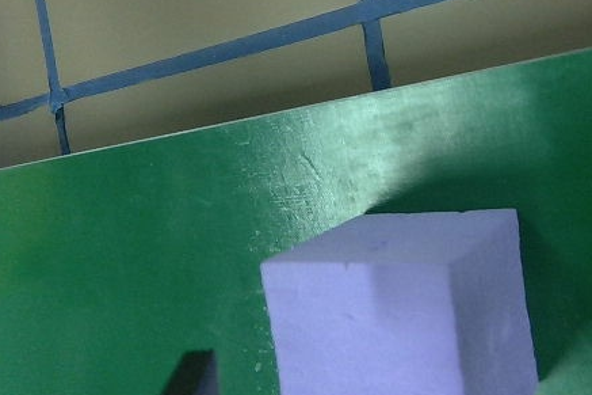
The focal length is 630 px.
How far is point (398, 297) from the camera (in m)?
0.16
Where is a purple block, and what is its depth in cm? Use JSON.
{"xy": [400, 315], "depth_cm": 16.2}
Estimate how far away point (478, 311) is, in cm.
16.9
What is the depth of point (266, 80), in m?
0.33
